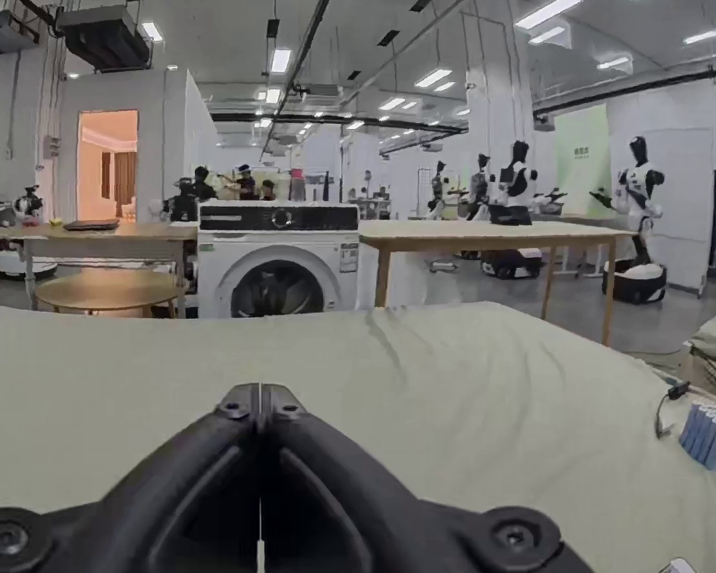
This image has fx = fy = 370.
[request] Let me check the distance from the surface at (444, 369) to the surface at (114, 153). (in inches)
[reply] Roughly 277.9 in
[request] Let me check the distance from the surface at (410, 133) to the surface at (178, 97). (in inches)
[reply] Roughly 199.0 in
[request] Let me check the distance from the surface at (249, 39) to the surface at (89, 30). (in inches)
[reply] Roughly 176.0 in
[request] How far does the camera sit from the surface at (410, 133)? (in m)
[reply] Roughly 7.849 m
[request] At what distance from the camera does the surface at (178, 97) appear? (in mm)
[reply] Roughly 5054 mm
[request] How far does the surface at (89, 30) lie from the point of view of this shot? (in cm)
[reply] Roughly 316.1 cm
